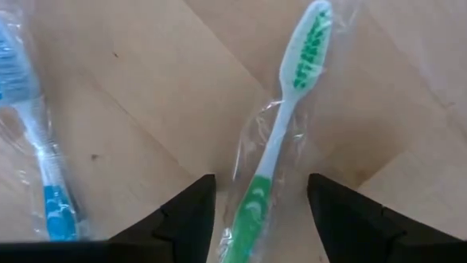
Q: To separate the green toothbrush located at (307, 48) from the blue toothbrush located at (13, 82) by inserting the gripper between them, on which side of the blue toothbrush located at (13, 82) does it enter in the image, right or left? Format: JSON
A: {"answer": "right"}
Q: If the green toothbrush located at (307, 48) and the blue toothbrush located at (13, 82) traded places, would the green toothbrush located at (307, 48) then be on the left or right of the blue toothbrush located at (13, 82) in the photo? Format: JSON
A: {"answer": "left"}
